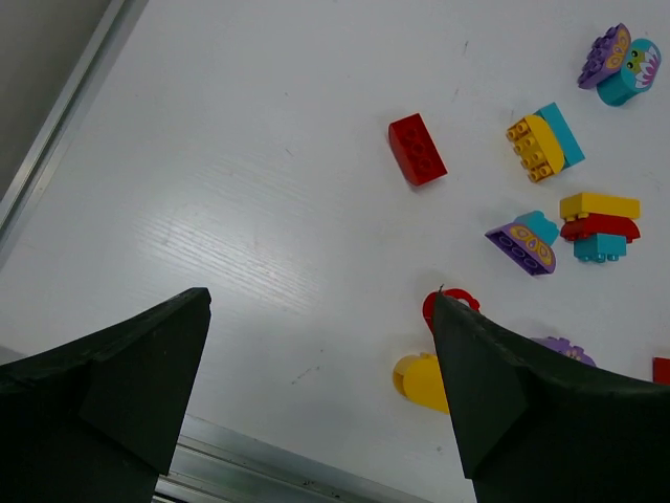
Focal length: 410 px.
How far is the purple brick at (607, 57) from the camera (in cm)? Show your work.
True size ≈ 3.5 cm
Edge pixels: (590, 50), (621, 64)
Apparent size = √((621 - 590)² + (64 - 50)²) = 34 px
Distance = focal length × true size / apparent size = 410 × 3.5 / 34 = 42.2 cm
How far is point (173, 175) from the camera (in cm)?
36.2
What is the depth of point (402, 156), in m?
0.379
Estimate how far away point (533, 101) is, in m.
0.429
